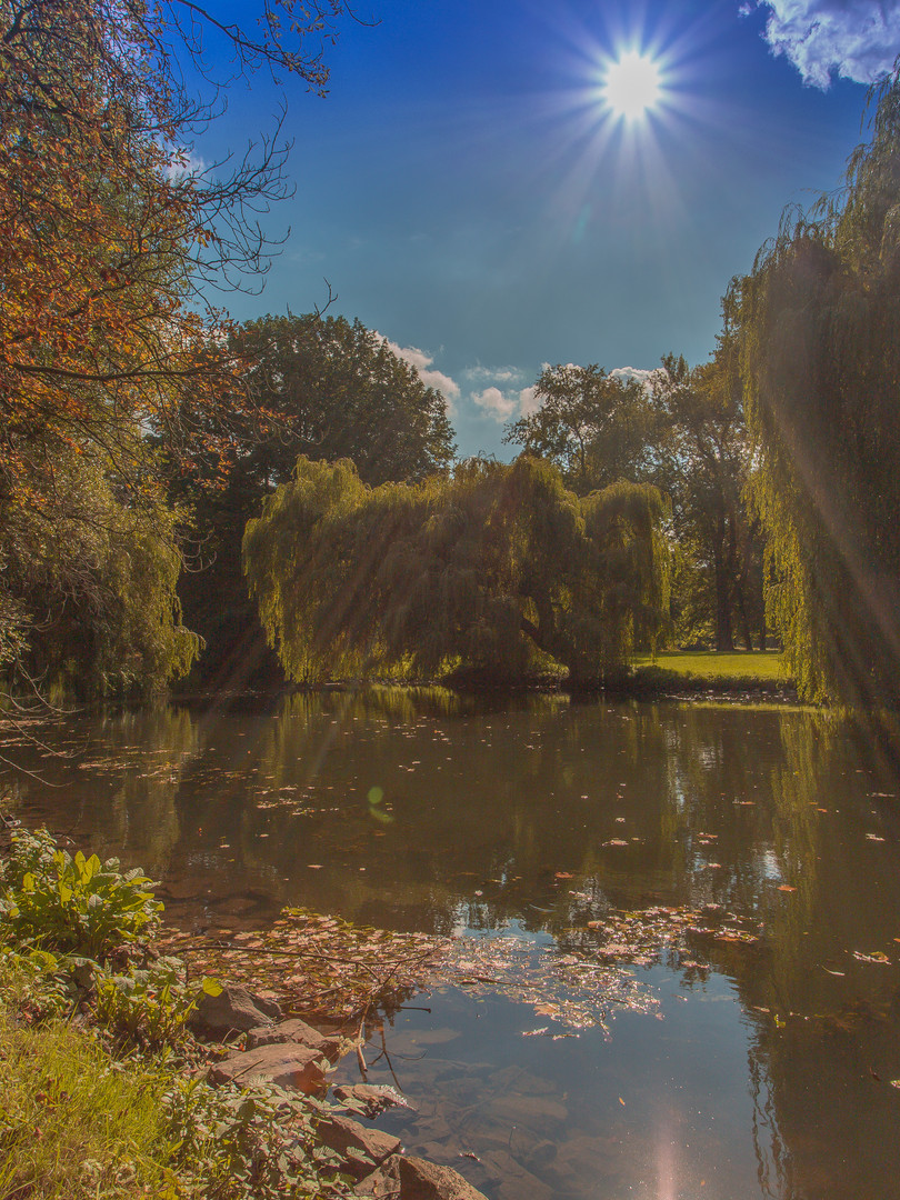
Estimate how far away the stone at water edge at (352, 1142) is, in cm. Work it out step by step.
Edge pixels: (314, 1117), (400, 1151)
Physical size ≈ 31.3 cm
Size in the image = √((400 - 314)² + (1151 - 1117)²) = 92 px
Focal length ≈ 840 px
Depth = focal length × physical size / size in the image = 840 × 31.3 / 92 = 285.8 cm
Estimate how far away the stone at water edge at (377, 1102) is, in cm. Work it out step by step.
Edge pixels: (334, 1098), (406, 1098)
Physical size ≈ 29.5 cm
Size in the image = 406 - 334 = 72 px
Depth = focal length × physical size / size in the image = 840 × 29.5 / 72 = 344.2 cm
